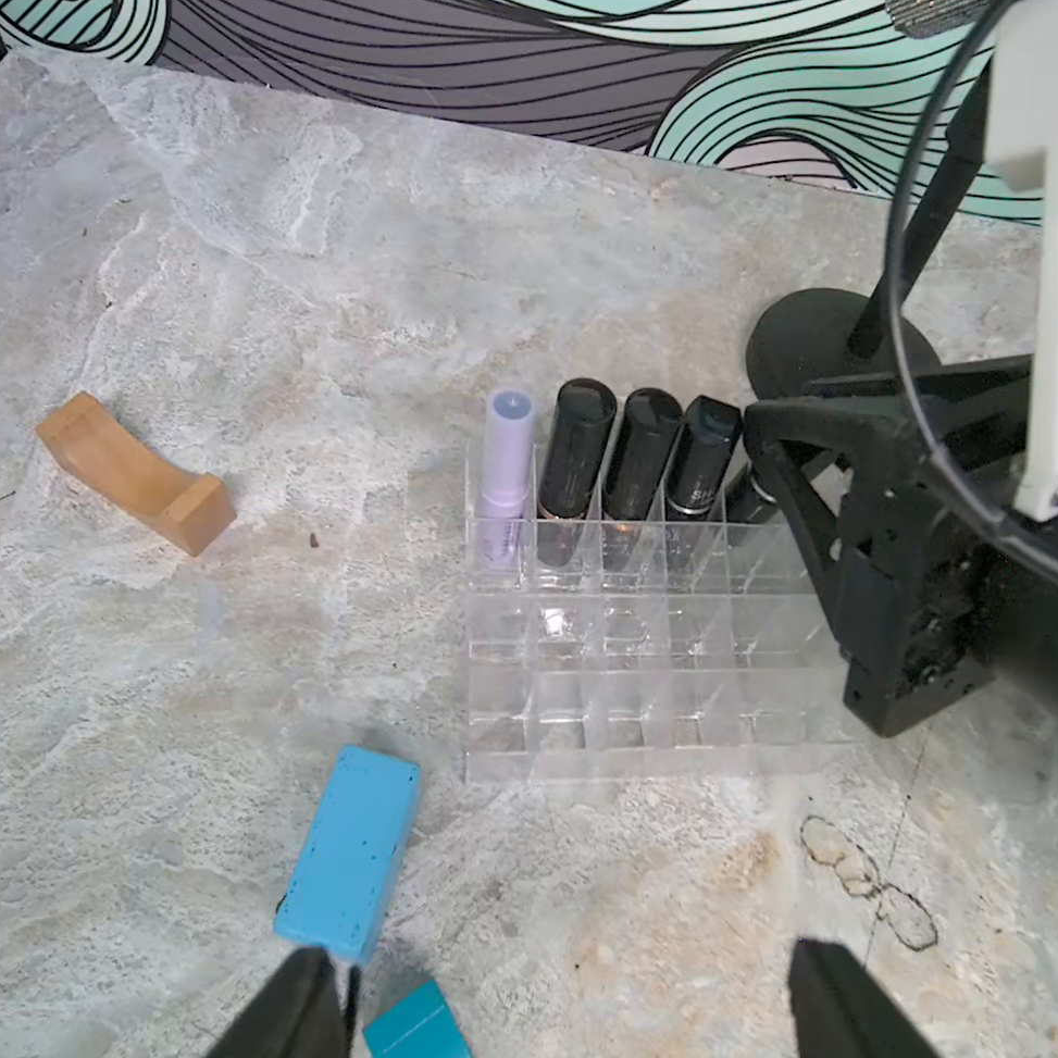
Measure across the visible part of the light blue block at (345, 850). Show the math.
Actual size ≈ 3.1 cm
Edges: (308, 835), (399, 871)
Size in the image = √((399 − 308)² + (871 − 835)²) = 98 px
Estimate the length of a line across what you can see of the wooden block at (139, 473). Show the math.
Actual size ≈ 8.3 cm
Edges: (50, 413), (223, 530)
Size in the image = √((223 − 50)² + (530 − 413)²) = 209 px
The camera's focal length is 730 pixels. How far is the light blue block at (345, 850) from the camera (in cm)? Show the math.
Depth = focal length × actual size / size in the image = 730 × 3.1 / 98 = 23.1 cm
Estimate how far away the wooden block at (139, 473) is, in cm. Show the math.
Depth = focal length × actual size / size in the image = 730 × 8.3 / 209 = 29.0 cm
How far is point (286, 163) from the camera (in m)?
0.433
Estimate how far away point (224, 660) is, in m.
0.285
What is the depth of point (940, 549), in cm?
17.4
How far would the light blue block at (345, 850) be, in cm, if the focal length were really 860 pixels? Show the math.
Depth = focal length × actual size / size in the image = 860 × 3.1 / 98 = 27.2 cm
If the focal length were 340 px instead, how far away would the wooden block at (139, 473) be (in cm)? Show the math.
Depth = focal length × actual size / size in the image = 340 × 8.3 / 209 = 13.5 cm
